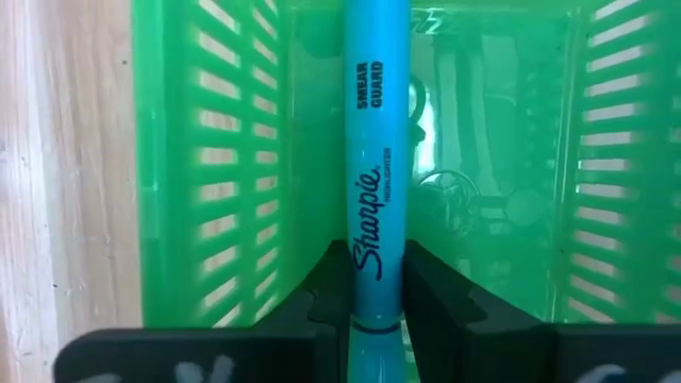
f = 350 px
[request] tell me up or down in the wrist image to point at the light blue marker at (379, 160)
[reply] Direction: up.
